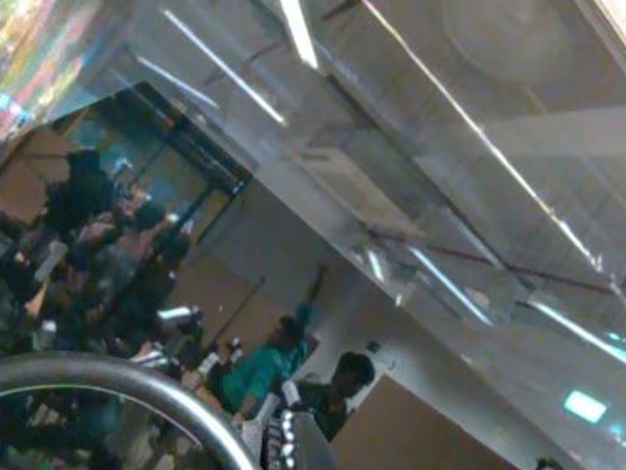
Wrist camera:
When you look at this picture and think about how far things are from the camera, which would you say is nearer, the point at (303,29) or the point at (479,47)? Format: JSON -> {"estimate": "point at (479,47)"}
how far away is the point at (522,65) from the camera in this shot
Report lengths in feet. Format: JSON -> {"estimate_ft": 6.6}
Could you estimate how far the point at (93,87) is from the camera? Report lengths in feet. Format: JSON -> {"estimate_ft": 9.9}
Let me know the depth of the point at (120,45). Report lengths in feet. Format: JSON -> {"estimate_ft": 10.0}
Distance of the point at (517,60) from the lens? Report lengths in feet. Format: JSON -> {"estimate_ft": 6.5}
